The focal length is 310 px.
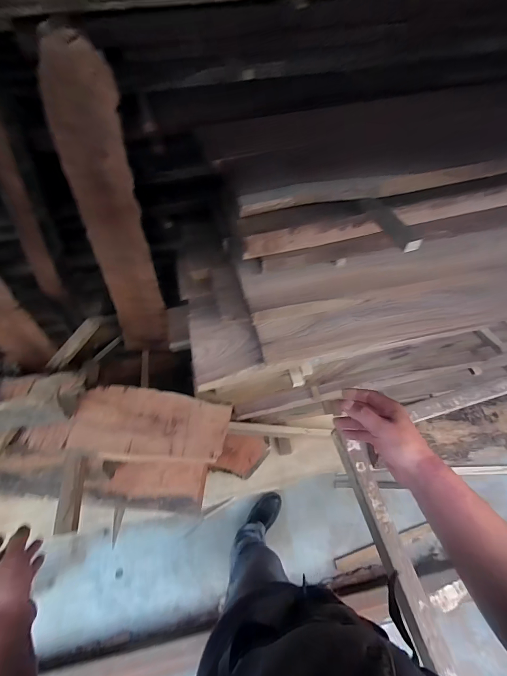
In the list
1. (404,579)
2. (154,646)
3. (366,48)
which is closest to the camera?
(404,579)

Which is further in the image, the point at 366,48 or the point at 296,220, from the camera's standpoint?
the point at 366,48

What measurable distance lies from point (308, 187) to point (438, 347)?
0.873m

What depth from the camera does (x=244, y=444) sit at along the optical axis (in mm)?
1214

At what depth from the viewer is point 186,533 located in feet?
4.316

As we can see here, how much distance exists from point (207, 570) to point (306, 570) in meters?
0.401

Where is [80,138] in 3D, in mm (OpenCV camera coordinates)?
(-489, -566, 882)

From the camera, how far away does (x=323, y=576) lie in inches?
47.83

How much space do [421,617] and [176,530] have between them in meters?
1.008

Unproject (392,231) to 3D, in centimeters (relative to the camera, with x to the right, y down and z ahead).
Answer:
(30.7, -23.5, 67.6)

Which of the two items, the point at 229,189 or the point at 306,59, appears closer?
the point at 229,189

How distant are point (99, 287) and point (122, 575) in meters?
1.259

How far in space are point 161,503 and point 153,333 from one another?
2.336 ft

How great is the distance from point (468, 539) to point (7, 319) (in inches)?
61.15

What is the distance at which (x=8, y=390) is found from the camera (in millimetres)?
787

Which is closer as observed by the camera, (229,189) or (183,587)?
(229,189)

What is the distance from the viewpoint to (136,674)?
1.089m

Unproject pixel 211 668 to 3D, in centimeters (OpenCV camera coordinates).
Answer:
(-5.9, 47.0, 44.0)

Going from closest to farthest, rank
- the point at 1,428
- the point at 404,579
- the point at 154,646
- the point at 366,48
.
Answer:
the point at 404,579 → the point at 1,428 → the point at 366,48 → the point at 154,646

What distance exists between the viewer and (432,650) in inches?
22.20

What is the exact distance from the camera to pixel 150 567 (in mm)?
1255

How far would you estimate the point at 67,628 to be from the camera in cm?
112.4

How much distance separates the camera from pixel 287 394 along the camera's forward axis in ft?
3.852
